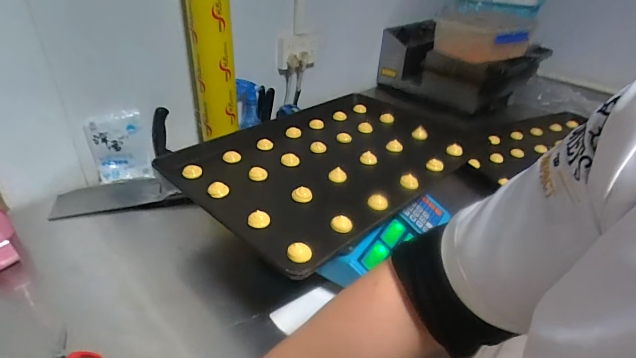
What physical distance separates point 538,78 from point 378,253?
1222 mm

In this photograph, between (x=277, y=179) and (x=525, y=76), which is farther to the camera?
(x=525, y=76)

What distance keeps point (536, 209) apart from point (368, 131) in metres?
0.669

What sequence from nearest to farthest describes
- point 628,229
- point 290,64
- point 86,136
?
point 628,229, point 86,136, point 290,64

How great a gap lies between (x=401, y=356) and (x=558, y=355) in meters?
0.147

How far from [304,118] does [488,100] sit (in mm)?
738

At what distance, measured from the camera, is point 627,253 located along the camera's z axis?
19.4cm

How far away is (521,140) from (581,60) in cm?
67.4

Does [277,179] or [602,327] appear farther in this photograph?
[277,179]

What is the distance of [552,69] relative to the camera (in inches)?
56.74

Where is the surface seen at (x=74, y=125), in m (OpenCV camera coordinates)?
(-0.511, -0.112, 0.796)

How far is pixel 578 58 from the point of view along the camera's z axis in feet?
4.804

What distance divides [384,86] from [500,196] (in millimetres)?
1106

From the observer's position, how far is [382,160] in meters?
0.787

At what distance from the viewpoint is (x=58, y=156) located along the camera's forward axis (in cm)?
81.7

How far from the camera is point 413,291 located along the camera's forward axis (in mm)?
378

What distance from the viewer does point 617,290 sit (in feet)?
0.643

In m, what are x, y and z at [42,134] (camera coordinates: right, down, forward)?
(-0.567, -0.092, 0.783)

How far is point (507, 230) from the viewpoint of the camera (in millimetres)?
264

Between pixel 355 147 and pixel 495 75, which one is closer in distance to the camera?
pixel 355 147

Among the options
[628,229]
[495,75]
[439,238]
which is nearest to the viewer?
[628,229]

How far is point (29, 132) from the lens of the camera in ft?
2.531

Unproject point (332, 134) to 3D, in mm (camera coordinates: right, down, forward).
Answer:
(34, -103, 873)
